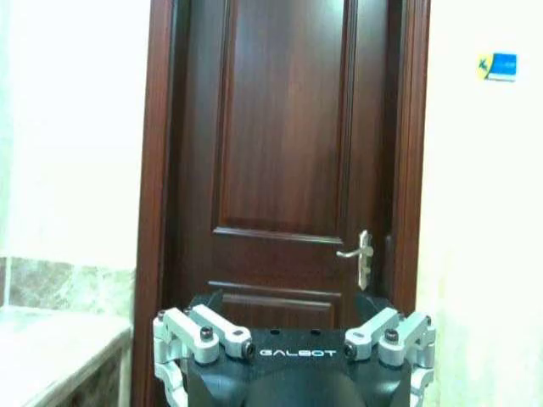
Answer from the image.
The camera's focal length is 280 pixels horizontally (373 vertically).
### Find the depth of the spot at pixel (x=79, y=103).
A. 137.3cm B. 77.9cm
B. 77.9cm

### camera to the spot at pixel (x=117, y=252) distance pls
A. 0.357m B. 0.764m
B. 0.764m

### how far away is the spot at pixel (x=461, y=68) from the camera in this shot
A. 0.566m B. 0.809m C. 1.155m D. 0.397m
B. 0.809m

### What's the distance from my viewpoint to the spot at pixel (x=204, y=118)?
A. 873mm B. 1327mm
A. 873mm

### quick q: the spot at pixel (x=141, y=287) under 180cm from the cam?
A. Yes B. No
A. Yes

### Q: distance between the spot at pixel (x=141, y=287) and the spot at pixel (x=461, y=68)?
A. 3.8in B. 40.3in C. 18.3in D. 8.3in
B. 40.3in

